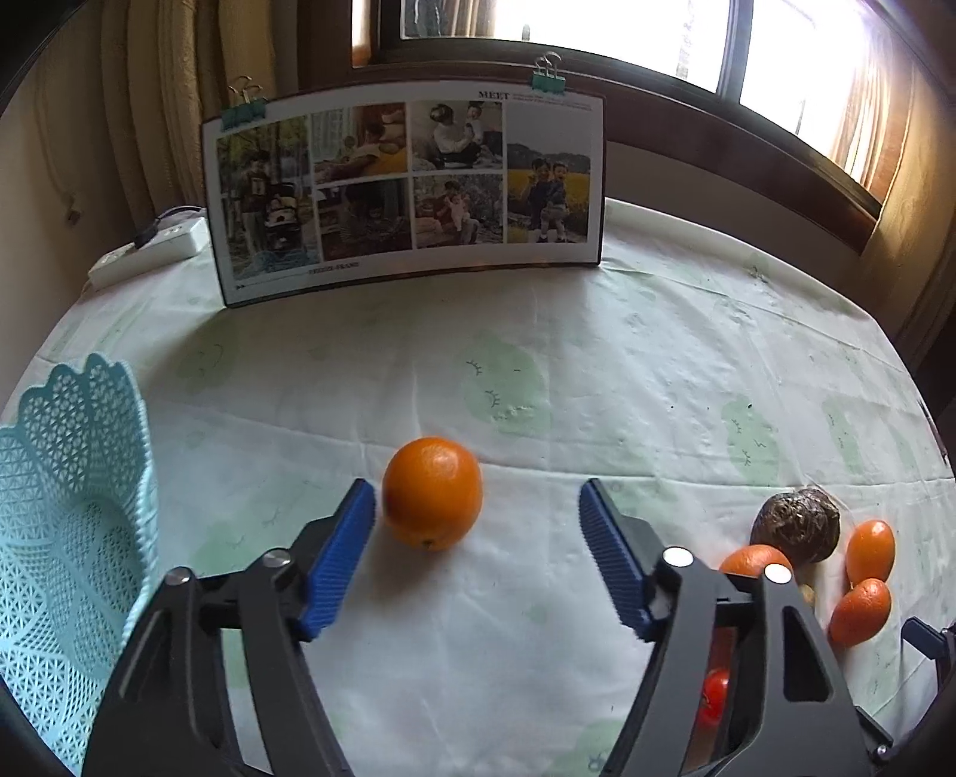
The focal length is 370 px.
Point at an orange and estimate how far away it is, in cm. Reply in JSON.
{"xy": [433, 479], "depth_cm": 11.4}
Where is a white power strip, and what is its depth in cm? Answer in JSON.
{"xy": [174, 244], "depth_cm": 26.8}
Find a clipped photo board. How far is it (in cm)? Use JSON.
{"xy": [380, 181], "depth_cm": 20.3}
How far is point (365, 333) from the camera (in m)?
0.20
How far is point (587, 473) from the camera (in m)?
0.15
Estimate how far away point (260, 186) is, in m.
0.18
